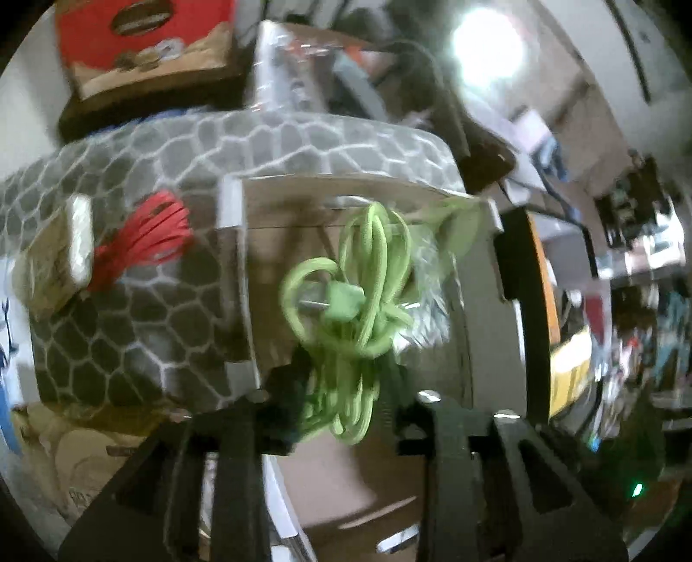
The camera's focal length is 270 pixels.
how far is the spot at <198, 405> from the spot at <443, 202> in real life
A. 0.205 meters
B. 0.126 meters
A.
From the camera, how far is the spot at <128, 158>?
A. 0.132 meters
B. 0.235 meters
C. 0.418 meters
A.
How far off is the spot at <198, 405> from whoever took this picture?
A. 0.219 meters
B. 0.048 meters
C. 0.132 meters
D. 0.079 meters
C.
